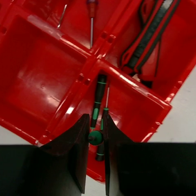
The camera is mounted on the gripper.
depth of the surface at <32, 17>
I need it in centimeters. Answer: about 19.5 centimeters
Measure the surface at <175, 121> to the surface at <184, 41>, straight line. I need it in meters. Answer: about 0.142 meters
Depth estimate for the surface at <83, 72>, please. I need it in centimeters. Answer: about 20.4 centimeters
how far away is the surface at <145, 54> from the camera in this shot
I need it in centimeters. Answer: about 24.6 centimeters
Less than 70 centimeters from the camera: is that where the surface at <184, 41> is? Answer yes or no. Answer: yes
